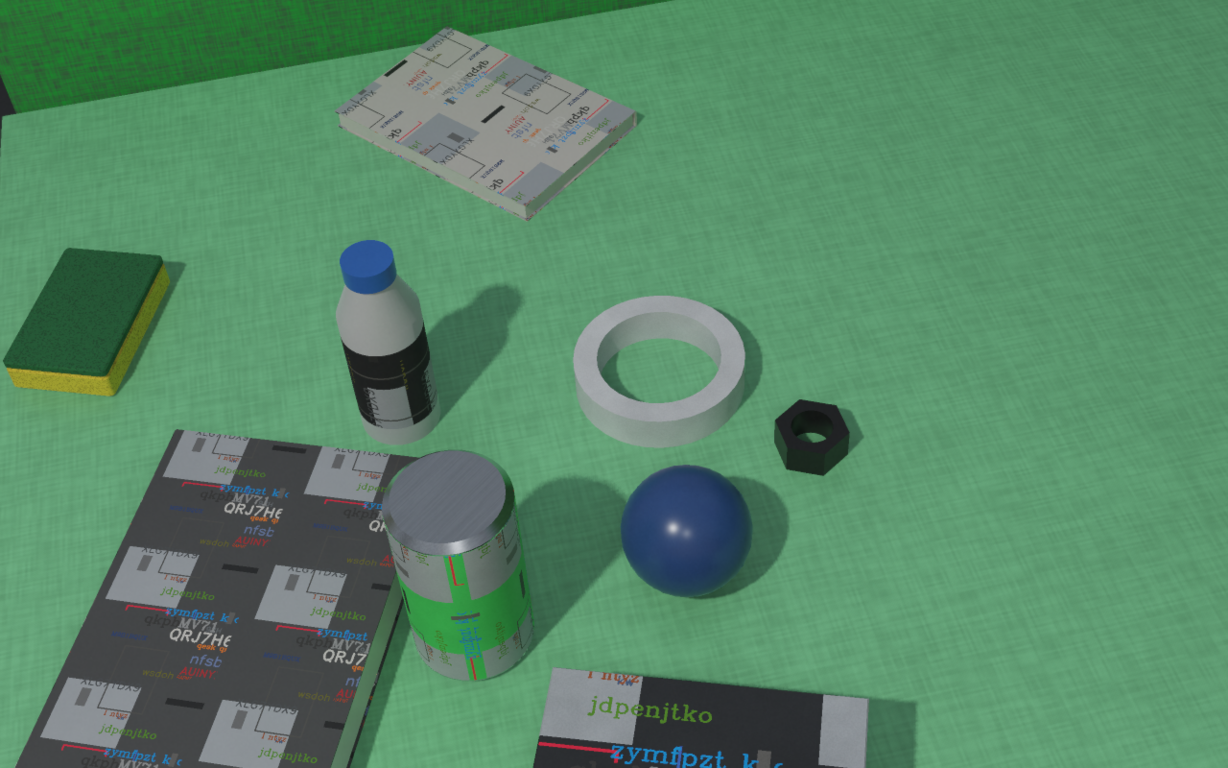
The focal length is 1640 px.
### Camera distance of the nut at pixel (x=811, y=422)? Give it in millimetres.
About 975 mm.

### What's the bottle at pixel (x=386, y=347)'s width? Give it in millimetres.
About 47 mm.

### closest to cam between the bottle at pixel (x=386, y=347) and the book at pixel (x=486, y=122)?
The bottle.

